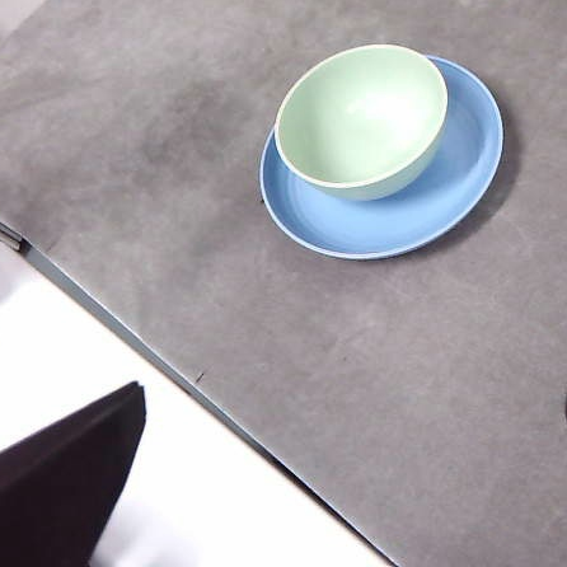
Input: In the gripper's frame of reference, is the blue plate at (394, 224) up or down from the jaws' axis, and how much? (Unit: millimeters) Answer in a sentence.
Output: The up/down offset of the blue plate at (394, 224) from the tool axis, in the end effector's frame, is 63 mm down.
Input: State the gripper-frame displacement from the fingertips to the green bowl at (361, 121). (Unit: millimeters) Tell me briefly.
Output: About 5 mm right, 6 mm up and 393 mm forward.
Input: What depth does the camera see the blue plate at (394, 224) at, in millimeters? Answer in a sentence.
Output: That's 444 mm.
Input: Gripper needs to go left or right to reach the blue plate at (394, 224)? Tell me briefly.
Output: Looks like right.
